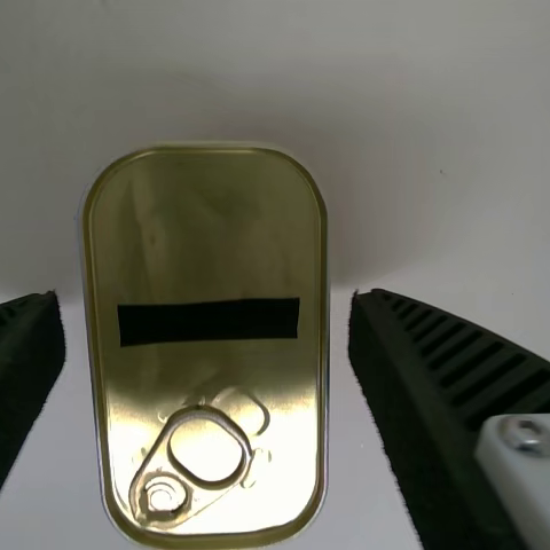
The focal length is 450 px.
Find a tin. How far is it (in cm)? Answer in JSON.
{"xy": [204, 229], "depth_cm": 10.4}
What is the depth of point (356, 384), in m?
0.163
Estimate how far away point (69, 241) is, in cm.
14.7
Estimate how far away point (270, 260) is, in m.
0.107
